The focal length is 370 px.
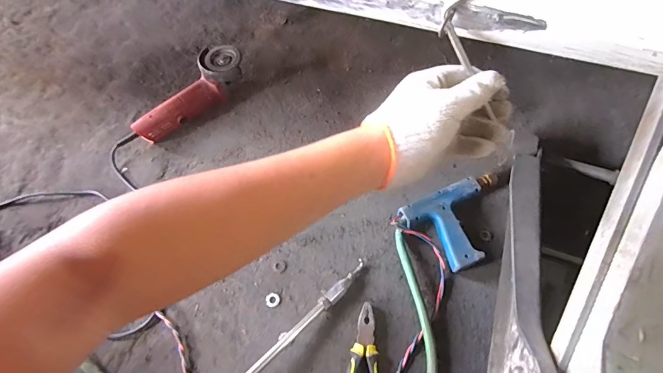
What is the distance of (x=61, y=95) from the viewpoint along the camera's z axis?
2.937 ft

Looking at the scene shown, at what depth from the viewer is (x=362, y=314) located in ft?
2.082

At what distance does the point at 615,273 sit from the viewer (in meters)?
0.439

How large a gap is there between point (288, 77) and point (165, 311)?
0.580 meters

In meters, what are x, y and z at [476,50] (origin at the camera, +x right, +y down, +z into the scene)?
(0.363, -0.341, 0.930)

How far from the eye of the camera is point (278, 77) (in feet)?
3.040

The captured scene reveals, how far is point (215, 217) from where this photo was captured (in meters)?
0.274

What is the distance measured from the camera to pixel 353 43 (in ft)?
3.204

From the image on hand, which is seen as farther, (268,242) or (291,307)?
(291,307)

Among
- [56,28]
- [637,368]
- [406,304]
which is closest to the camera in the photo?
[637,368]

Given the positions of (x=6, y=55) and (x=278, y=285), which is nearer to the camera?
(x=278, y=285)

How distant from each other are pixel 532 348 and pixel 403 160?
34.3 cm

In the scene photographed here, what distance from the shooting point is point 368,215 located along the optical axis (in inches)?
28.96

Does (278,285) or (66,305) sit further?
(278,285)

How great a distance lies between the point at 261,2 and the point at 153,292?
0.961m

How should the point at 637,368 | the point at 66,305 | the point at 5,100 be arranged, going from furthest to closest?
the point at 5,100 → the point at 637,368 → the point at 66,305

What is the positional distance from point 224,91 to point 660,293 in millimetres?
798

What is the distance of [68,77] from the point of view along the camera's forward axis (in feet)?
3.005

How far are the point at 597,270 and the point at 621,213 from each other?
0.075m

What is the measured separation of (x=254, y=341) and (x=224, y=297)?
0.311 feet

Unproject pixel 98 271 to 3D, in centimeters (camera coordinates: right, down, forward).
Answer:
(-15.0, 5.5, 23.9)

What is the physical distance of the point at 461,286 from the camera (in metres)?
0.669

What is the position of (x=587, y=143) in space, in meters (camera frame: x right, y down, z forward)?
(0.570, -0.096, 0.832)
